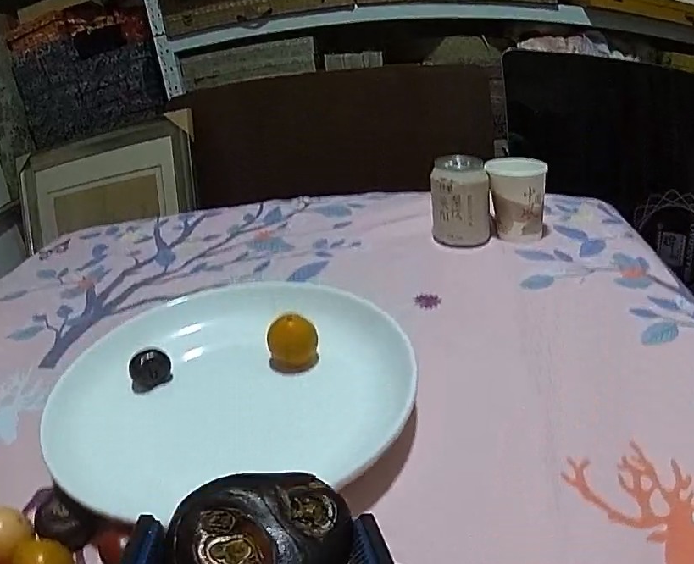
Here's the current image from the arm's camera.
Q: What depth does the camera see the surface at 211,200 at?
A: The camera is 4.9 feet from the surface at 211,200.
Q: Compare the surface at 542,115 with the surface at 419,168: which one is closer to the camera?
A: I'd say the surface at 542,115.
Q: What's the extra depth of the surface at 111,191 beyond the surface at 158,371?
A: Roughly 3.6 feet farther from the camera.
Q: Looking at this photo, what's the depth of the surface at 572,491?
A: 0.9 feet.
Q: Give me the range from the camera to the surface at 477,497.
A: Close to 0.9 feet.
